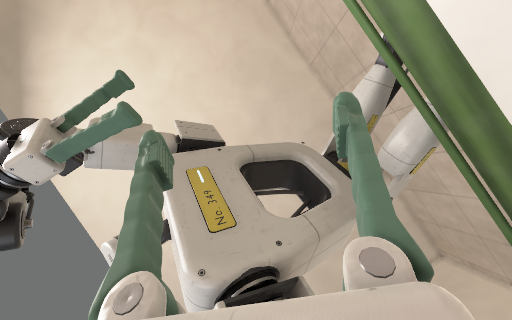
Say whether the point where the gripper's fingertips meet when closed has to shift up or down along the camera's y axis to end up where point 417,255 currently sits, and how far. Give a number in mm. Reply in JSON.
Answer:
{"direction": "down", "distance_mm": 51}

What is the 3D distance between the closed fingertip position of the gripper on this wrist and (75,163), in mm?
318

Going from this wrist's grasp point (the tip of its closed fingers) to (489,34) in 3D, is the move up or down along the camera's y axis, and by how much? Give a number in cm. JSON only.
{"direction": "up", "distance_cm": 13.4}

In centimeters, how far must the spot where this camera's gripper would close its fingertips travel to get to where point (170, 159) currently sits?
6.4

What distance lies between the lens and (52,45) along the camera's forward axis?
6.762ft

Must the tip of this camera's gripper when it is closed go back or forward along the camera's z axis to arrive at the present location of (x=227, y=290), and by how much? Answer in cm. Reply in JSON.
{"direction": "forward", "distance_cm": 21.5}

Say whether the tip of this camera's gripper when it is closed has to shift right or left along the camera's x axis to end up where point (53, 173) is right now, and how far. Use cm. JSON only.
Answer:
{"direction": "left", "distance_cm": 26.7}

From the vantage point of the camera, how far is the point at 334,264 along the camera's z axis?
2.153 m

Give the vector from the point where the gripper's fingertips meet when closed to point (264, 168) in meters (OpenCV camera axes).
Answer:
(0.033, 0.050, 0.551)

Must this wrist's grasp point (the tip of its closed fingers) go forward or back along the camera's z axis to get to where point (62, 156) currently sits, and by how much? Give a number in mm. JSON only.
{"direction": "forward", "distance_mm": 122}

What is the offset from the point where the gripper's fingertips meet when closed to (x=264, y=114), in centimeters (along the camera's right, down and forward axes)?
(8.6, -40.6, 198.2)

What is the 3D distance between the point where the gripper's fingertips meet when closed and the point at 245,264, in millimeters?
311

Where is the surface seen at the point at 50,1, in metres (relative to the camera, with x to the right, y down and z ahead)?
(-1.858, -1.433, 2.072)

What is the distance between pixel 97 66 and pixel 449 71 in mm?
2549

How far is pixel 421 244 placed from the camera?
2.210 m

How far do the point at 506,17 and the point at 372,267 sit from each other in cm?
37.9

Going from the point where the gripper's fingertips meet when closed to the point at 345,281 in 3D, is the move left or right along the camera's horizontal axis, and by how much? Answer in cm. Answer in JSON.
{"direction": "right", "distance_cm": 3.1}

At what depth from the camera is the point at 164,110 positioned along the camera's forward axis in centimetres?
210.3

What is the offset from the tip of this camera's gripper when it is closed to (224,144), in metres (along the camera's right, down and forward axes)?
(-0.098, -0.028, 0.582)

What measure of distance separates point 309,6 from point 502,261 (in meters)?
2.265
